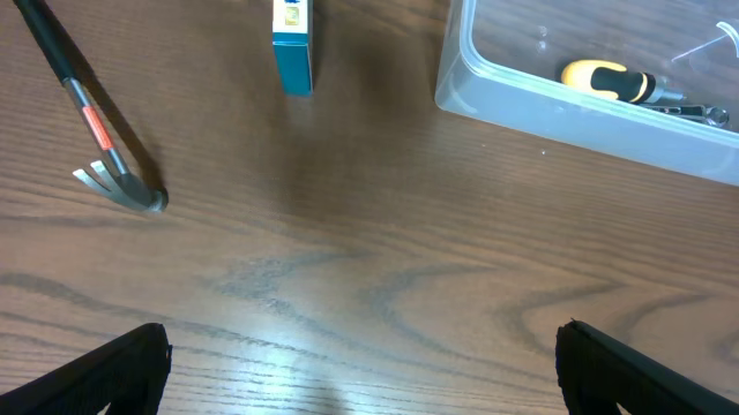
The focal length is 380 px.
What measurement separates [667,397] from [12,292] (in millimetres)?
356

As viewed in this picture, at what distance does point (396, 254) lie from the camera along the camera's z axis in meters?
0.293

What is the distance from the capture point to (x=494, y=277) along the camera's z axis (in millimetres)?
302

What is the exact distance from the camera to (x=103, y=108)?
0.274 meters

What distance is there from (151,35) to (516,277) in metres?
0.343

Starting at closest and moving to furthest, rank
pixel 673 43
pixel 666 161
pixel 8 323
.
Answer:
pixel 8 323
pixel 666 161
pixel 673 43

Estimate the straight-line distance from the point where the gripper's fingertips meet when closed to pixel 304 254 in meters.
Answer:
0.195

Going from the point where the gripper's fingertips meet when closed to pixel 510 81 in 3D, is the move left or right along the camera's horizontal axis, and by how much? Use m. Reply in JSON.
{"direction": "right", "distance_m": 0.082}

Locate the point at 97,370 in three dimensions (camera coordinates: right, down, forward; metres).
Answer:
(-0.051, 0.030, 0.068)

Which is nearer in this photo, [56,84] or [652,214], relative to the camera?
[56,84]

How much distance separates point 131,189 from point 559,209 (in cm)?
32.1

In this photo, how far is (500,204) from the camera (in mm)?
308

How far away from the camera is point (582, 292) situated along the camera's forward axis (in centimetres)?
31.1

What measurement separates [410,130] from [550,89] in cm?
11.2

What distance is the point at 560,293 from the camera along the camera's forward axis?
0.308 metres

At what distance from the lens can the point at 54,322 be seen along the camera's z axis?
25.7 cm

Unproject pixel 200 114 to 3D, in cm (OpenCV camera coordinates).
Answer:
(-13.1, -7.0, 28.3)

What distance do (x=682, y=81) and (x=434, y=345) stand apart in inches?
12.96

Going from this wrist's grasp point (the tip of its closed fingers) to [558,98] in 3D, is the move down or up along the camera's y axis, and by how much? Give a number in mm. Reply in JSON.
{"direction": "up", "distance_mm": 100}

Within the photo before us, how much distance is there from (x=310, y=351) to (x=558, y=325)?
0.658 ft

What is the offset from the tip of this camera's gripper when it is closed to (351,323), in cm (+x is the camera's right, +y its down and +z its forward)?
(-1.5, 5.4, 18.9)

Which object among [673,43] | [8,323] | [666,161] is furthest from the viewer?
[673,43]

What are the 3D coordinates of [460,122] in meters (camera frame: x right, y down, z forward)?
(0.072, -0.070, 0.310)

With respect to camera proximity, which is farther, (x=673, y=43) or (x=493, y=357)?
(x=673, y=43)

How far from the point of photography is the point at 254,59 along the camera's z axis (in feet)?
0.959

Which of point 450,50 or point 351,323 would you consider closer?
point 450,50

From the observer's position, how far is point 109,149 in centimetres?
24.4
